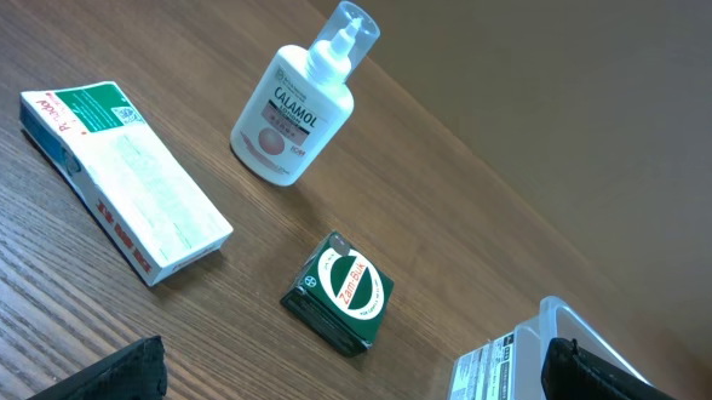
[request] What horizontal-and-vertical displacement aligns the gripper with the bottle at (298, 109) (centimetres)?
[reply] Left 3.8 centimetres and up 2.3 centimetres.
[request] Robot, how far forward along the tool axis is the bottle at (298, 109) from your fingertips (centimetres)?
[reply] Around 19.5 centimetres.
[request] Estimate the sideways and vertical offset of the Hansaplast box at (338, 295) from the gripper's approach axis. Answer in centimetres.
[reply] Left 1.1 centimetres and down 8.3 centimetres.
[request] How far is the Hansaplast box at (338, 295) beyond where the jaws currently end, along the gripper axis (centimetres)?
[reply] Around 13.5 centimetres.
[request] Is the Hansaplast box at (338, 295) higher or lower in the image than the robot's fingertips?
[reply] Higher.
